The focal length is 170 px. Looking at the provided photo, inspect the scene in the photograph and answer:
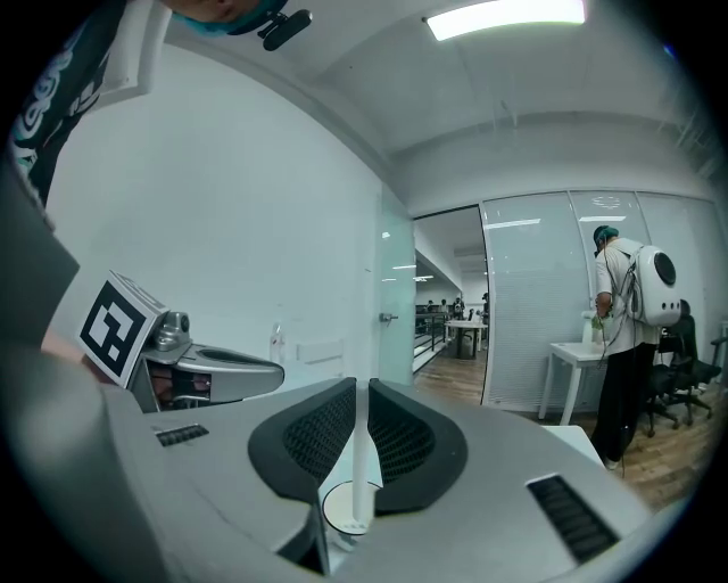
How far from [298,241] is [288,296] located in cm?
31.4

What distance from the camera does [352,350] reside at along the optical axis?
121.0 centimetres

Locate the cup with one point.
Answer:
(333, 505)

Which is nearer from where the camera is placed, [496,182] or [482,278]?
[496,182]

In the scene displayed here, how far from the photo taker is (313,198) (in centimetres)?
99.4

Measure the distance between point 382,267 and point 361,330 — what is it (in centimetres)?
56.1

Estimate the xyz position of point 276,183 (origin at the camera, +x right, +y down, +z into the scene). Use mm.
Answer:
(-486, -595, 801)

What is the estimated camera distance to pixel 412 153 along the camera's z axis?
2127mm

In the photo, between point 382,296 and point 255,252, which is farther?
point 382,296

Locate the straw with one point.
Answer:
(363, 456)

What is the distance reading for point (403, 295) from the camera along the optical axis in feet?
5.618

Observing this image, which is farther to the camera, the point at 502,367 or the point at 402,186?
the point at 402,186

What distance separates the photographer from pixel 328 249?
1082 millimetres

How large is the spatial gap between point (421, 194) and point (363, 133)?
3.546 feet

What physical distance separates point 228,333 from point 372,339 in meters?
1.053

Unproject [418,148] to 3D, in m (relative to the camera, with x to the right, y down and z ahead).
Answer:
(0.786, -2.092, 2.031)

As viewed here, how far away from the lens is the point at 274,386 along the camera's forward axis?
0.496ft

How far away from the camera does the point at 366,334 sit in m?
1.352

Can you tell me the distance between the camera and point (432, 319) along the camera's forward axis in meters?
3.406
